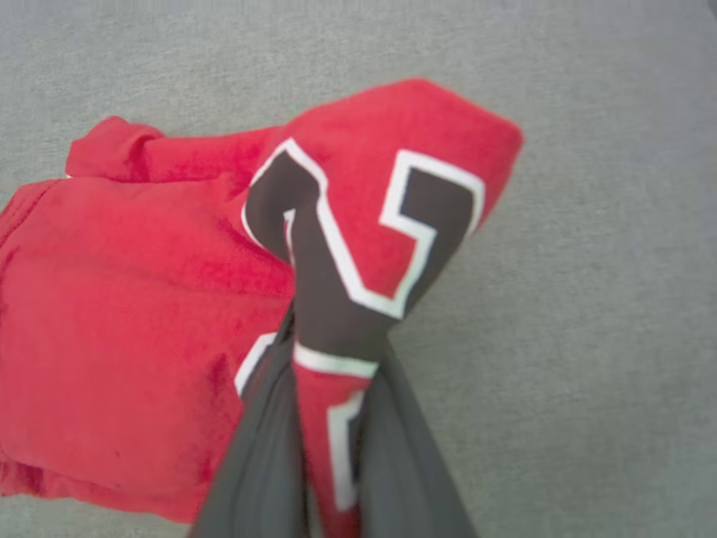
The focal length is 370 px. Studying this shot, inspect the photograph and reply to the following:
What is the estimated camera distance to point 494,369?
0.163 metres

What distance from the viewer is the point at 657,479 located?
0.154 m

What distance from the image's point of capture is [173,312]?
111mm

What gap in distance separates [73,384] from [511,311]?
0.177 m

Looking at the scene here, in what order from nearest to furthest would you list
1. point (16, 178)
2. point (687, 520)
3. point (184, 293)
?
point (184, 293), point (687, 520), point (16, 178)

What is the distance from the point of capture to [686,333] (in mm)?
165

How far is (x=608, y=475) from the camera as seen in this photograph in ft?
0.506

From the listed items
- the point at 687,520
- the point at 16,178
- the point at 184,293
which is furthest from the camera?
the point at 16,178

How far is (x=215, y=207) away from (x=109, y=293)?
4.7 centimetres

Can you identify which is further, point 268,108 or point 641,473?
point 268,108

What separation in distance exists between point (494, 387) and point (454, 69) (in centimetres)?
16.2

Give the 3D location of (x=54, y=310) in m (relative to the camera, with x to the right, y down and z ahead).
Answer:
(-0.109, 0.015, 0.120)

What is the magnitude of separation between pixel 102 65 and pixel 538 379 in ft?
0.984

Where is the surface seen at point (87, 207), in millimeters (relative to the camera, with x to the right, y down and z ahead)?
(-105, -24, 131)

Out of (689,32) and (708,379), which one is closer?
(708,379)

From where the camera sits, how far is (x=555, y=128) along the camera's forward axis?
0.189 m

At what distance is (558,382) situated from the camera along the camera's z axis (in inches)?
6.38

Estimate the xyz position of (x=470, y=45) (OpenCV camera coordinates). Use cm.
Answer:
(6.1, -12.3, 20.3)

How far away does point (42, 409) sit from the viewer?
124 millimetres

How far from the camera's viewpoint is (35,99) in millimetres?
207

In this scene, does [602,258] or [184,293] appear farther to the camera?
[602,258]

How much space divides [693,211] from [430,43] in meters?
0.154

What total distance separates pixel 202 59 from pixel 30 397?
0.196 m
